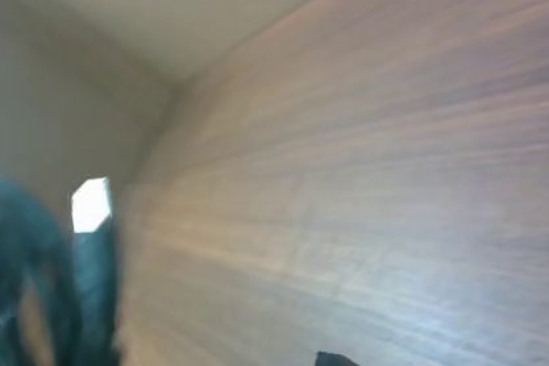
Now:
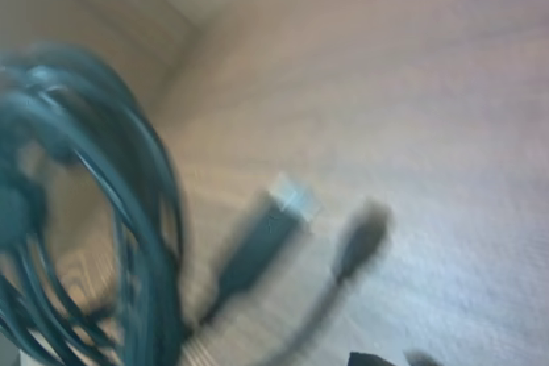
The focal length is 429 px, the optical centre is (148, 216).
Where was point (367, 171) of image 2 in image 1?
[347, 228]
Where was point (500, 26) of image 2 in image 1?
[453, 93]
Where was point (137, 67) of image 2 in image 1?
[124, 126]
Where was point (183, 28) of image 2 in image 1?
[167, 88]
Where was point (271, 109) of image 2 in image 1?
[254, 167]
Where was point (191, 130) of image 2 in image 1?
[179, 186]
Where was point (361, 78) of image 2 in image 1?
[334, 138]
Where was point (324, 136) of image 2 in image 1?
[304, 193]
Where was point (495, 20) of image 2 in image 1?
[448, 87]
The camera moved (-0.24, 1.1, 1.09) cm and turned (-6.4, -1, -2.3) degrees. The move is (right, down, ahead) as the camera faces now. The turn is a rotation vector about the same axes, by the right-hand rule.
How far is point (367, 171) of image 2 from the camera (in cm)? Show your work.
Same point in image 1: (347, 228)
Lens distortion: small
With the camera's turn undone = (347, 228) rotated by (6.4, 1, 2.3) degrees = (357, 188)
Disparity in y = 188 - 171 = 17 px
Pixels from centre = 188 - 216 = -28 px
Depth = (focal length · move down - pixels from centre · move ahead) / disparity = (429 · 1.1 - (-28) · 1.09) / 17 = (471.9 - (-30.52)) / 17 = 502.42 / 17 = 29.6 cm
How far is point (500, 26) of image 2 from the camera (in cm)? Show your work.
Same point in image 1: (453, 93)
Lens distortion: small
With the camera's turn undone = (453, 93) rotated by (6.4, 1, 2.3) degrees = (482, 51)
Disparity in y = 51 - 26 = 25 px
Pixels from centre = 51 - 216 = -165 px
Depth = (focal length · move down - pixels from centre · move ahead) / disparity = (429 · 1.1 - (-165) · 1.09) / 25 = (471.9 - (-179.85)) / 25 = 651.75 / 25 = 26.1 cm
